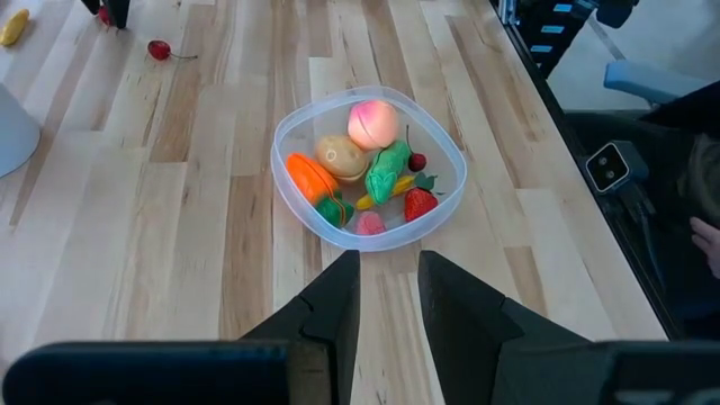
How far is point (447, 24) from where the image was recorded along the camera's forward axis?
0.589m

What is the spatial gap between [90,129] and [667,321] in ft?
2.034

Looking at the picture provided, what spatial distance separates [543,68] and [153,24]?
789mm

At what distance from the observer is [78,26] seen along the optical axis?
472 millimetres

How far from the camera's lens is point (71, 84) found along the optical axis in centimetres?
41.7

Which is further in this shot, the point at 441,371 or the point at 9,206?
the point at 9,206

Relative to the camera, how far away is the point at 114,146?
378 millimetres

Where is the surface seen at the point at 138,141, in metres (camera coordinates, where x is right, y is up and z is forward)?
(-0.239, 0.070, 0.386)

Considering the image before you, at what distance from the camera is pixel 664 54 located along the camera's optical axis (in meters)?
2.300

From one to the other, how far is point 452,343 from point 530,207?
36.9cm

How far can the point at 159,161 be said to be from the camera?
0.375 meters

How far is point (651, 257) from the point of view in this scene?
377 millimetres

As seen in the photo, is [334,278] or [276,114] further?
[276,114]

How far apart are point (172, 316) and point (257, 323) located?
0.225 ft

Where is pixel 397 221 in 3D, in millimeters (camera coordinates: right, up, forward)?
(35, -15, 366)

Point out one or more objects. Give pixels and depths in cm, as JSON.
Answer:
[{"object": "tub", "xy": [295, 197], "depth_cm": 33.1}, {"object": "cherry", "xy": [158, 50], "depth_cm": 44.9}]

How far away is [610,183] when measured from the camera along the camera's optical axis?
16.05 inches

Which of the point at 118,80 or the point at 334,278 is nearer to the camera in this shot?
the point at 334,278
